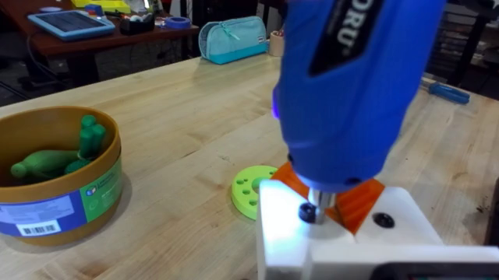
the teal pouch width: 4.0in.
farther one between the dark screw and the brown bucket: The brown bucket.
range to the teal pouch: 29.6in.
